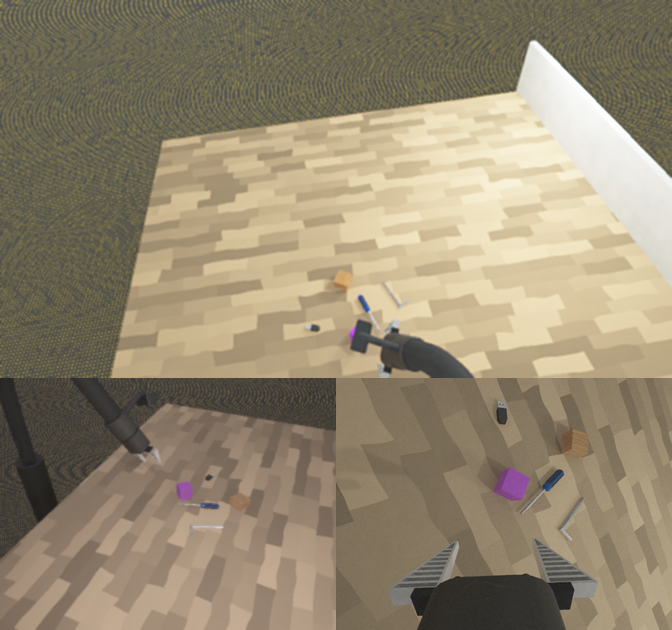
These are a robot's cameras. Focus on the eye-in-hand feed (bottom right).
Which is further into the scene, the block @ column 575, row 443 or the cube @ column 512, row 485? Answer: block
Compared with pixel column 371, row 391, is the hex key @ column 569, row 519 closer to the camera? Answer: nope
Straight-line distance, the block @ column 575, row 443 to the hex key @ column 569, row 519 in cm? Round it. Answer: 13
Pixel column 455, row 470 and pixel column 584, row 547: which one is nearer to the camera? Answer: pixel column 455, row 470
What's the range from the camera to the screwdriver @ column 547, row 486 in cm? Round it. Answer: 28
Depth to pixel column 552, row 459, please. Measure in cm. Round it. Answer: 30
